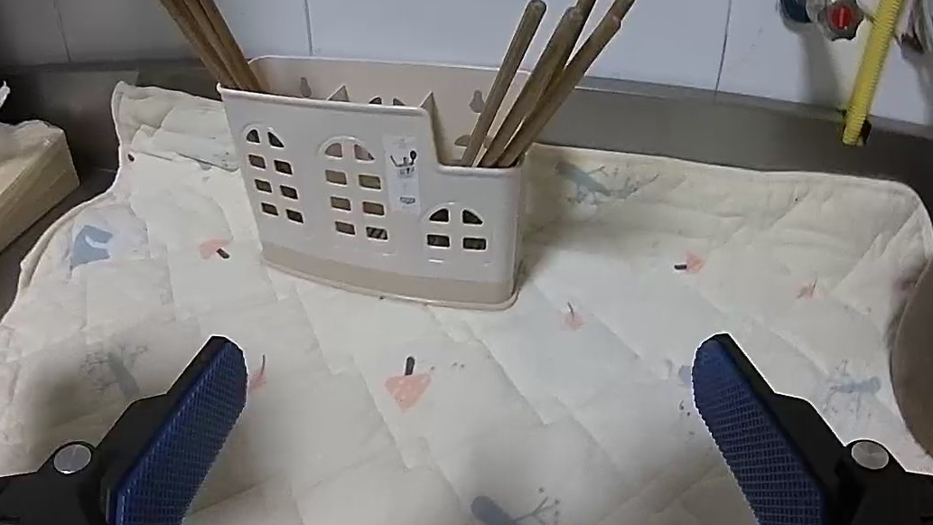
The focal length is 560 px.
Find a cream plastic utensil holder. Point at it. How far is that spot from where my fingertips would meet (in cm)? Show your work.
Where the fingertips would meet: at (470, 338), depth ~ 12.9 cm
Cream plastic utensil holder: at (359, 192), depth ~ 33.0 cm
Ahead = object depth - fingertip depth = 33.0 - 12.9 = 20.1 cm
Right of the fingertips ~ -6.5 cm
Down from the fingertips ~ -3.2 cm
Straight-line distance = sqrt(ahead**2 + right**2 + down**2) = sqrt(20.1**2 + (-6.5)**2 + (-3.2)**2) = 21.4 cm
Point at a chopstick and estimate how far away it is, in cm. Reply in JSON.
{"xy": [489, 115], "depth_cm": 27.8}
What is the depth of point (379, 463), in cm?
26.0
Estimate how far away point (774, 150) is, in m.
0.381
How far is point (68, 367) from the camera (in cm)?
29.2
